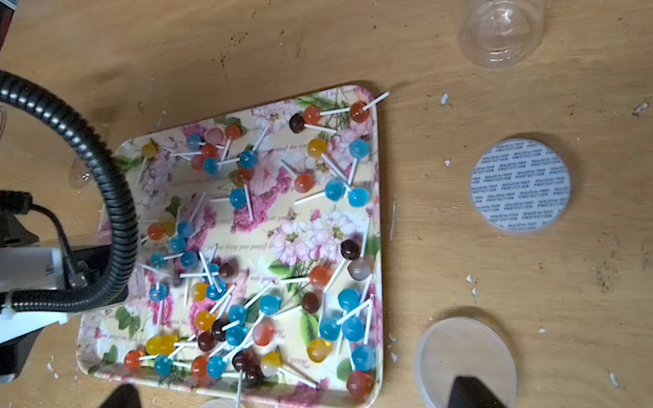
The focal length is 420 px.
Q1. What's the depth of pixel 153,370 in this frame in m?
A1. 0.352 m

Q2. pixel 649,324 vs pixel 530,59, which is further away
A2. pixel 530,59

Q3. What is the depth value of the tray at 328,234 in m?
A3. 0.316 m

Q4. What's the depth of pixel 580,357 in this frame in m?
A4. 0.242 m

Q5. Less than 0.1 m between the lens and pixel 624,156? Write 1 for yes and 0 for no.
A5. 0

